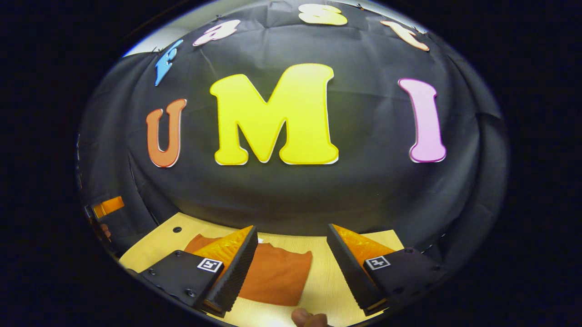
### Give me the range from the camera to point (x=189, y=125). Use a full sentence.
The camera is separated from point (x=189, y=125) by 40.6 centimeters.

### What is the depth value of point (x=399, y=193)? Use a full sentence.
Along the camera's viewing axis, point (x=399, y=193) is 37.8 centimeters out.

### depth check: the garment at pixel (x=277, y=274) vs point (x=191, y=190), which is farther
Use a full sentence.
Measured from the camera, the farther of the garment at pixel (x=277, y=274) and point (x=191, y=190) is point (x=191, y=190).

